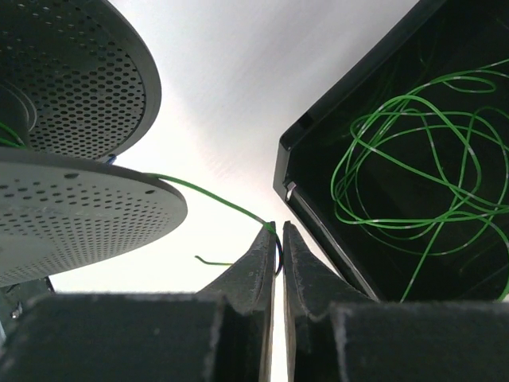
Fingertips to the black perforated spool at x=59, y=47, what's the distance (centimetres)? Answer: 11.0
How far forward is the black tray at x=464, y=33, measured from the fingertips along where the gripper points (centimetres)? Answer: 9.9
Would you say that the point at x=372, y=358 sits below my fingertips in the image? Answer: yes
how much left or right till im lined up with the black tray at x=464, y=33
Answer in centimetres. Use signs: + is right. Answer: +9.9
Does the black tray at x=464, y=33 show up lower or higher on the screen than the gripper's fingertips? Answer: higher
